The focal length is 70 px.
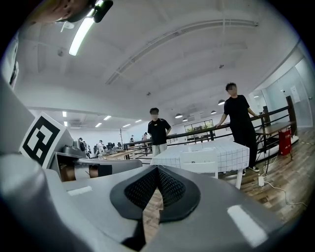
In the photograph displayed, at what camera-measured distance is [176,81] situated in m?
3.232

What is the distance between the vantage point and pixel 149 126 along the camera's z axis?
6.130ft

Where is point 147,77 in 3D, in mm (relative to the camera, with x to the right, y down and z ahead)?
(-424, -2105, 2774)

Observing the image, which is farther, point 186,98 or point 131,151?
point 186,98

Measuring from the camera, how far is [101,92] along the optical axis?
82.86 inches

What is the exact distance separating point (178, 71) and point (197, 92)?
88.96 inches

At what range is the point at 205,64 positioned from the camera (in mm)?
2223

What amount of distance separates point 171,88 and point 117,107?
2848 millimetres

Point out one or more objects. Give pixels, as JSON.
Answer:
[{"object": "chair", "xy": [200, 161]}]

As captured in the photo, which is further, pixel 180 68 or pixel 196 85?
pixel 196 85

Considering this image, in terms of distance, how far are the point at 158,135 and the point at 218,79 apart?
14.923 feet

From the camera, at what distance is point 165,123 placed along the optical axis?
1809mm

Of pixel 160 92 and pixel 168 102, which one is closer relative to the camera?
pixel 160 92

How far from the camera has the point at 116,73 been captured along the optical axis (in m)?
1.993

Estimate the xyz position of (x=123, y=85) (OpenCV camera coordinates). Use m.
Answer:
(-1.498, -1.885, 2.823)

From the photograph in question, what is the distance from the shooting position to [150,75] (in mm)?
2667

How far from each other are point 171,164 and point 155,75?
127.39 inches

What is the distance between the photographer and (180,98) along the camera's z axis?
15.389 ft
